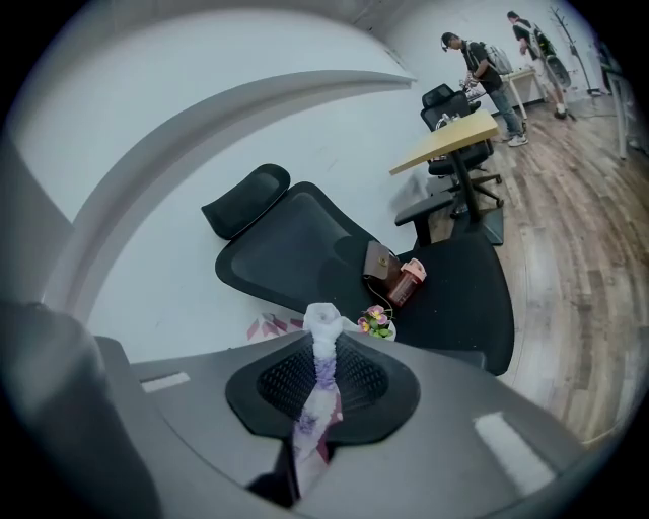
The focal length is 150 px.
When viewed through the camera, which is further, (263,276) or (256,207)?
(256,207)

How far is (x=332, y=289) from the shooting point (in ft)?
1.584

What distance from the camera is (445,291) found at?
1.374 feet

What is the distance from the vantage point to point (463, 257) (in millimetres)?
429

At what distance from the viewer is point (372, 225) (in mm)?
881

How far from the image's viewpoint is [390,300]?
0.527m

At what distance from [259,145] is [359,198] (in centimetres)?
58.8

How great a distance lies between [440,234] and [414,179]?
0.546 metres

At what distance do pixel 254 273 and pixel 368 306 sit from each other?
15.49 inches

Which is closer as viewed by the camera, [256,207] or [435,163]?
[256,207]

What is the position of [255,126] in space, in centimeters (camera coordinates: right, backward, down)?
(-33.4, -54.4, -61.2)

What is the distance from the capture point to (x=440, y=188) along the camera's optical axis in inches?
47.64

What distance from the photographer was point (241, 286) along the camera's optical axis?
37.6cm

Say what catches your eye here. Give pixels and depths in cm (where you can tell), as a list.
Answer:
- cloth [320, 349]
- copper bottle [403, 282]: 52.5 cm

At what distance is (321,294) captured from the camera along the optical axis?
0.461 metres

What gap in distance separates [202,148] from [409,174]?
1445 mm

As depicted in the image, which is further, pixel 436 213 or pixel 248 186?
pixel 436 213

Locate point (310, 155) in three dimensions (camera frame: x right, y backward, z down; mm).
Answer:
(-80, -689, -515)
